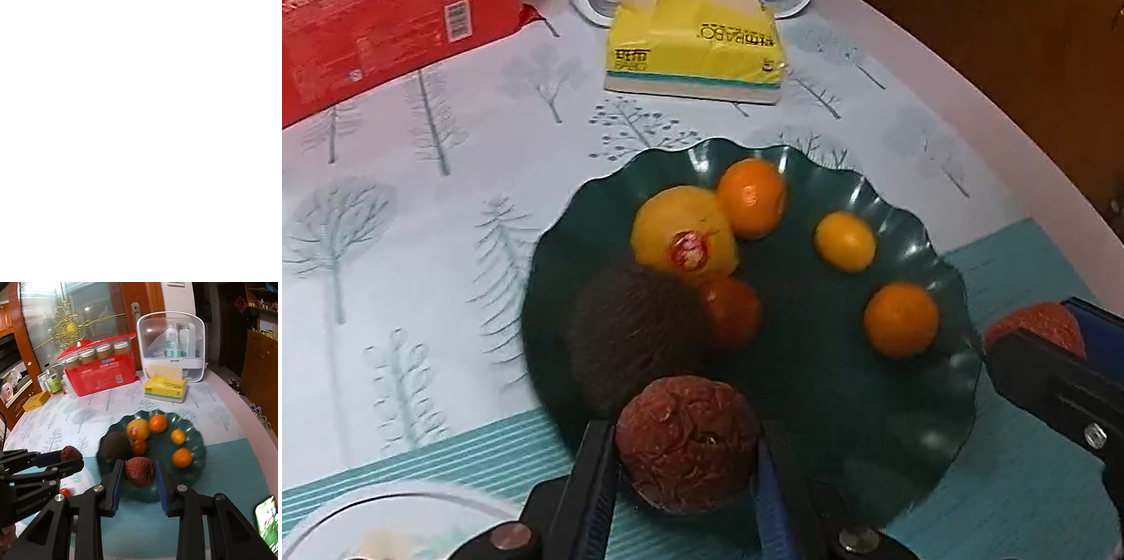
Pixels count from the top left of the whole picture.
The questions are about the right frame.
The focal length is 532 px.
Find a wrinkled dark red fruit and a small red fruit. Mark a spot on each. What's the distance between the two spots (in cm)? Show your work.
Wrinkled dark red fruit: pixel (688, 454), depth ~ 10.2 cm
Small red fruit: pixel (730, 312), depth ~ 24.3 cm
Difference in the image plane ~ 3.4 cm
Depth difference = 24.3 - 10.2 = 14.1 cm
Straight-line distance = sqrt(difference in the image plane**2 + depth difference**2) = sqrt(3.4**2 + 14.1**2) = 14.5 cm
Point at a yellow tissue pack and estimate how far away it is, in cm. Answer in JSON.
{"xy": [697, 48], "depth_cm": 35.1}
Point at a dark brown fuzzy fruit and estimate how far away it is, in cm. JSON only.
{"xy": [636, 338], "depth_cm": 20.6}
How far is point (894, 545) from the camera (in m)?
0.073
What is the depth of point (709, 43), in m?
0.349
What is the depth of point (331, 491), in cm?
20.6
